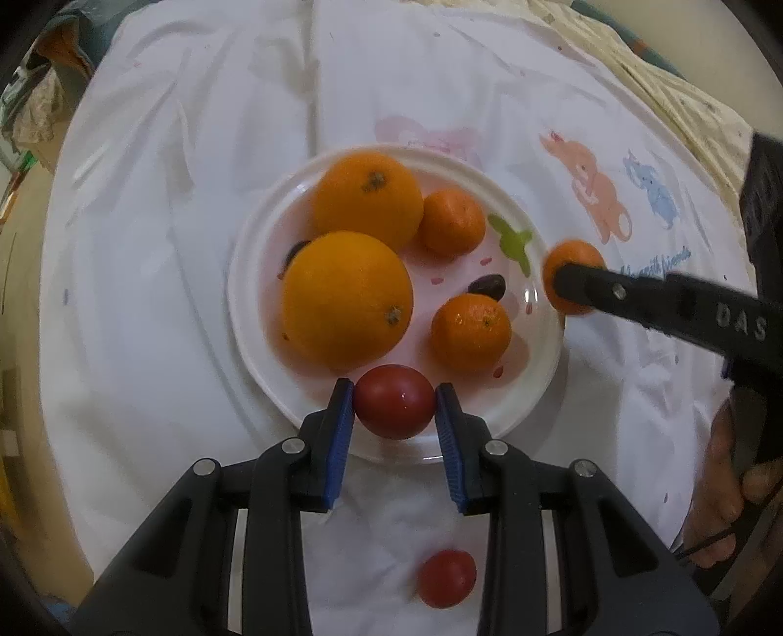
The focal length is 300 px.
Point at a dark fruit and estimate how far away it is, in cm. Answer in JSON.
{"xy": [490, 285], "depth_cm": 17.3}
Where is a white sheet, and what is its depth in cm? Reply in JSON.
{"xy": [208, 100], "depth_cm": 17.8}
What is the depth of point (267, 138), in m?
0.184
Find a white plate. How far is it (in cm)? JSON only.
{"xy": [501, 396], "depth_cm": 15.7}
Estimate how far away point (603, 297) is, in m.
0.108
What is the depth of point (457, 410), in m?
0.100
